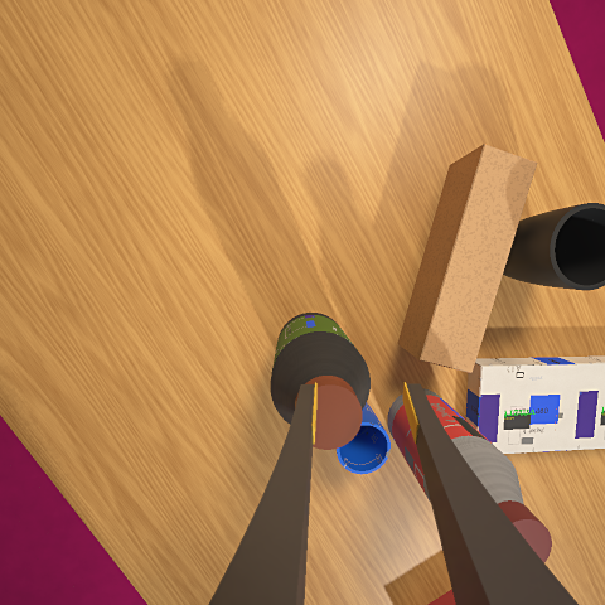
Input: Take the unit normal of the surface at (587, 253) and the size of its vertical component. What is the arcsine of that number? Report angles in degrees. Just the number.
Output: 2
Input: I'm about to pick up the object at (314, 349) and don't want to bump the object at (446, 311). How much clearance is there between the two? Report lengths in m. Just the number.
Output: 0.04
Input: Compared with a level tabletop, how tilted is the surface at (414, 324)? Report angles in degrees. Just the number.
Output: 90
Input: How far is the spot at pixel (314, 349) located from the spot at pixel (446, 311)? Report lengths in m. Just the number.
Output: 0.11
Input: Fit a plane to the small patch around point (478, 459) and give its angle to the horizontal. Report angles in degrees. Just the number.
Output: 63
